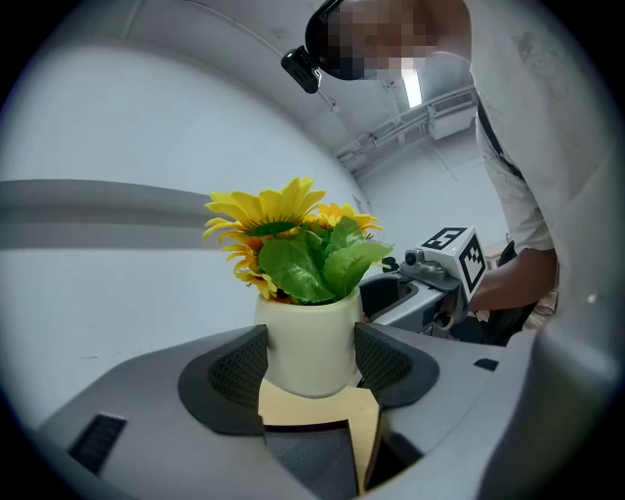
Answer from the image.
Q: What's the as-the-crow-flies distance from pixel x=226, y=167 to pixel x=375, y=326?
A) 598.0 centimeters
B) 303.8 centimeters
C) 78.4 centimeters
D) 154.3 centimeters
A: C
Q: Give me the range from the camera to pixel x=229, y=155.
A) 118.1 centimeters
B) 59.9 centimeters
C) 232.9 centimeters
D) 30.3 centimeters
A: B
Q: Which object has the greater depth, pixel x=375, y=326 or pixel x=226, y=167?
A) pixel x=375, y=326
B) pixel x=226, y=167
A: B
